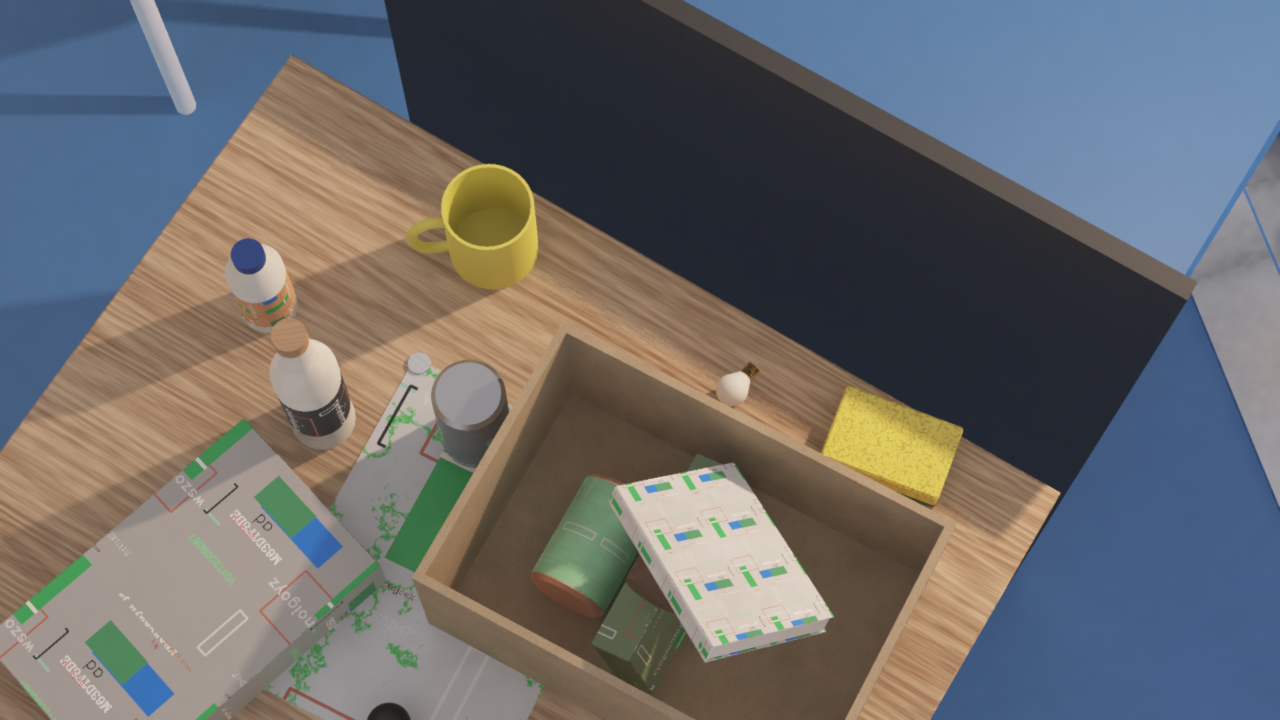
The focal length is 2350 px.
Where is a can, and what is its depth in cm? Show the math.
Location: (586, 551)
Edge pixels: (559, 525), (630, 565)
Apparent size = √((630 − 559)² + (565 − 525)²) = 81 px
Real size ≈ 7.2 cm
Depth = focal length × real size / apparent size = 2350 × 7.2 / 81 = 208.9 cm
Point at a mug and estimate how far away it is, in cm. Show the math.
Location: (485, 227)
Edge pixels: (444, 192), (530, 268)
Apparent size = √((530 − 444)² + (268 − 192)²) = 115 px
Real size ≈ 10.9 cm
Depth = focal length × real size / apparent size = 2350 × 10.9 / 115 = 222.7 cm
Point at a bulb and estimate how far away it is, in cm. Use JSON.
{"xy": [736, 385], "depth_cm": 217.0}
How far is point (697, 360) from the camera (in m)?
2.209
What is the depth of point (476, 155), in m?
2.754
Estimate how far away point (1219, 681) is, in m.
3.000
